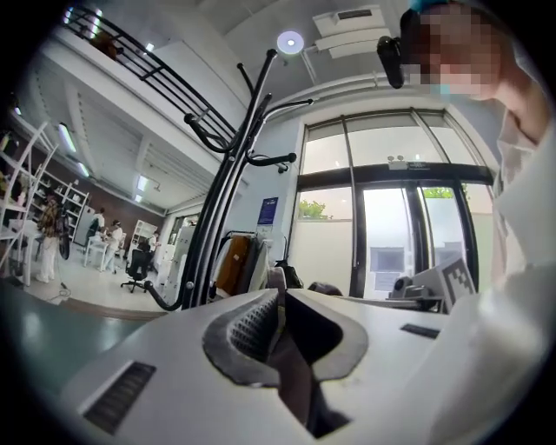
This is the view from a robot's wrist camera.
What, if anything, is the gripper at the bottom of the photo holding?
Nothing that can be seen
Is the rack near column 225, row 205 less than 0.1 metres from the camera? Reply YES or NO.
NO
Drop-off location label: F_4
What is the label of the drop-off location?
The drop-off location is labelled F_4.
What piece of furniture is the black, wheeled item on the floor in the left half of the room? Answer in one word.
Chair
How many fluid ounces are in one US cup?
8 fluid ounces
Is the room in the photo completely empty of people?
No, several people are there
